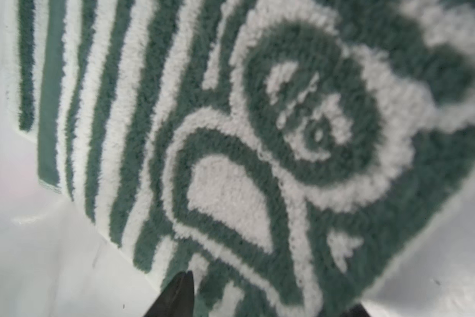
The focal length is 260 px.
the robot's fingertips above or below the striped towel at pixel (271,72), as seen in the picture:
below
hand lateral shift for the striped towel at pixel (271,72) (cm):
right 0.3
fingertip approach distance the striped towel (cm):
0.9
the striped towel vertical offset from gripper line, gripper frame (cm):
up 7.1
